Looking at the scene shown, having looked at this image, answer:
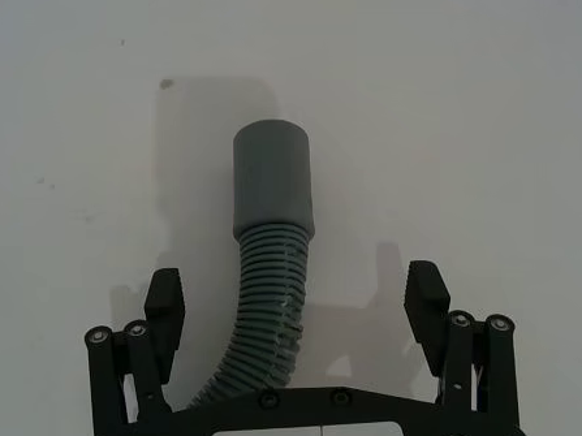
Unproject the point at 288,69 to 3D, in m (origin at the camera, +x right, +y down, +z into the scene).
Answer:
(-0.001, -0.062, 0.214)

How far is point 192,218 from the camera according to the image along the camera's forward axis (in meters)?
0.191

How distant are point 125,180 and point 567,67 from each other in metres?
0.192

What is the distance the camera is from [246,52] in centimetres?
21.6

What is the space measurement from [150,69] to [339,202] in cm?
9.5

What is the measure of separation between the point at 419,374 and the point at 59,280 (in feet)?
0.433

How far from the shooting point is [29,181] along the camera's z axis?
192mm

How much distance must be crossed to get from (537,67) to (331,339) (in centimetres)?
14.8

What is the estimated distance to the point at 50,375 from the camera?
17.0cm

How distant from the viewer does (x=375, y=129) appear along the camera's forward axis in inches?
8.22

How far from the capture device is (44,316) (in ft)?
0.577

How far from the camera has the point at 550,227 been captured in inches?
7.90

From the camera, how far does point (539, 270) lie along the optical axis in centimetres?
19.5

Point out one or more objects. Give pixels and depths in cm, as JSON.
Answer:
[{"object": "pipe", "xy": [262, 302], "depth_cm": 15.8}]

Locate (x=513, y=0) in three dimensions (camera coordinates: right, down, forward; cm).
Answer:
(10.0, -9.8, 23.3)
